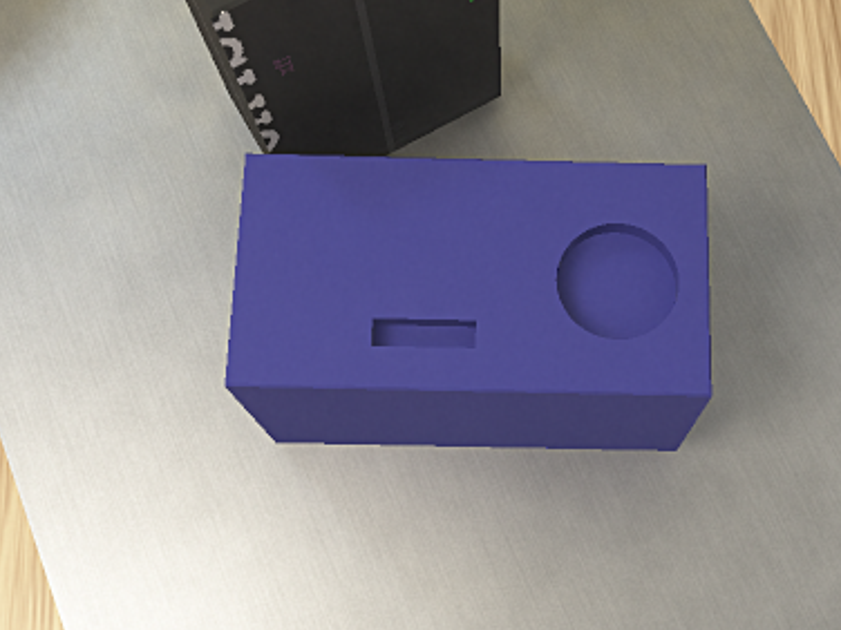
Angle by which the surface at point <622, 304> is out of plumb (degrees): 90 degrees
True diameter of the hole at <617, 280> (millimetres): 25 mm
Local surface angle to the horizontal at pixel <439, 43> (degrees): 90 degrees
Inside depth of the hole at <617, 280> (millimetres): 5 mm
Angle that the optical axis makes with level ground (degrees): 72 degrees
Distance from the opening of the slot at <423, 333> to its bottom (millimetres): 4 mm
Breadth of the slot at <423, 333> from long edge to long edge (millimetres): 6 mm
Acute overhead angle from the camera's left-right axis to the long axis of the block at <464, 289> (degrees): 3 degrees
